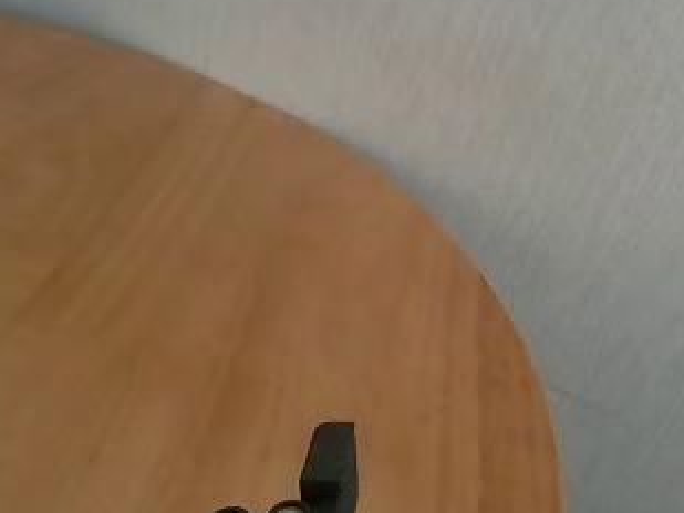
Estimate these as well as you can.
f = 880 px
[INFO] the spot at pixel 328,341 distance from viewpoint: 41.1 cm
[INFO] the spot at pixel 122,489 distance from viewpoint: 31.8 cm
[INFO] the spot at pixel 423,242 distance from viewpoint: 50.6 cm
